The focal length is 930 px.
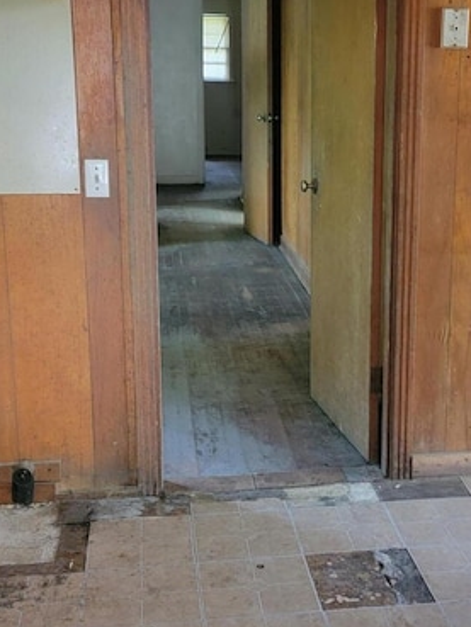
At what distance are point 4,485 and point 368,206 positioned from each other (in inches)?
59.1

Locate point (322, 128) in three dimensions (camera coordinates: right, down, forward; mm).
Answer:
(345, -734, 3661)

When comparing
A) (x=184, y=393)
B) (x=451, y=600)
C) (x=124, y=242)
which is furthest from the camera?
(x=184, y=393)

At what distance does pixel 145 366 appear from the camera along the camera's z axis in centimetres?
298

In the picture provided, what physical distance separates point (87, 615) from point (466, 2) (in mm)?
2067

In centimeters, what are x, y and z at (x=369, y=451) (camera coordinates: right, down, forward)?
(47, 48, 325)

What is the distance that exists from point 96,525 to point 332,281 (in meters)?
1.35

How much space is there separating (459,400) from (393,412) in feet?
0.76

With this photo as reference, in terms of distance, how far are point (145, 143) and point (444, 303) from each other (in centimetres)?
108

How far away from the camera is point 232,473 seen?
3.23m

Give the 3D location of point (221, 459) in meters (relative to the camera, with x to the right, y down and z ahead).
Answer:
(-0.04, 0.52, 3.35)

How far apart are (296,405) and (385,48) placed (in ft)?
5.05

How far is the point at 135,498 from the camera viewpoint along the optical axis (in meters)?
3.03

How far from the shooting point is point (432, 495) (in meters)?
3.00

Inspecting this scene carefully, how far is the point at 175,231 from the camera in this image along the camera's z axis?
7592mm

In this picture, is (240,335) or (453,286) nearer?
(453,286)

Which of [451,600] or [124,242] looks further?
[124,242]

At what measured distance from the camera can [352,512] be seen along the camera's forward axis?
2.90 meters

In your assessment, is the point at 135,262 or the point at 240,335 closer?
the point at 135,262

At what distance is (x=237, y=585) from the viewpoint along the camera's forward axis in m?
2.51

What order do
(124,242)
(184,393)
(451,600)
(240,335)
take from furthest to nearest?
(240,335)
(184,393)
(124,242)
(451,600)

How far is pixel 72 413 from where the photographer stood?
9.85 feet

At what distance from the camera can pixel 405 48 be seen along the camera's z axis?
2834mm
